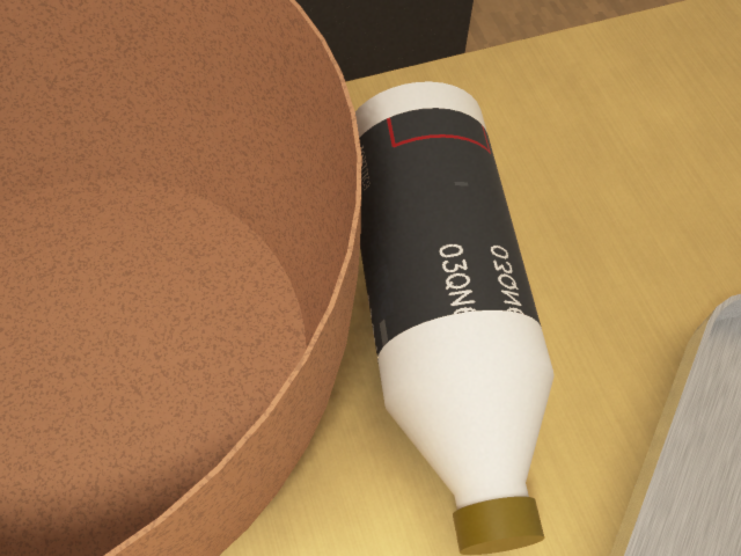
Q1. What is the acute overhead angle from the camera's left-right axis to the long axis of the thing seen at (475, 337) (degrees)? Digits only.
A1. 82

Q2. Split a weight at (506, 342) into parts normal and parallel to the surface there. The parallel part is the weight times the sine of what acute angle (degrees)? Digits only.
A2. 19

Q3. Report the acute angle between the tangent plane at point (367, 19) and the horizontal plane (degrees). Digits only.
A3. 90

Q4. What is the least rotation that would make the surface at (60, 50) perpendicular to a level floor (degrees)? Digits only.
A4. 8

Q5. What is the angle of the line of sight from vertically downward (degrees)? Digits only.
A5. 29

